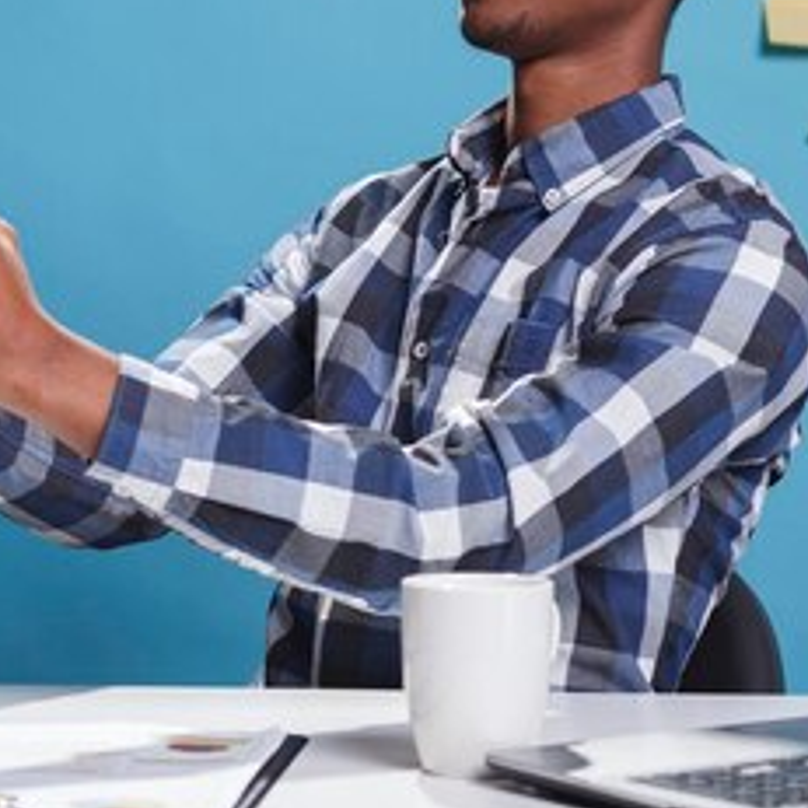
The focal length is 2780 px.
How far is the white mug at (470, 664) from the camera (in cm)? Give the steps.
Endpoints: (474, 573), (474, 777)
True size ≈ 10.1 cm
Size in the image = 777 − 573 = 204 px
Distance from the camera = focal length × true size ÷ size in the image = 2780 × 10.1 ÷ 204 = 137.6 cm
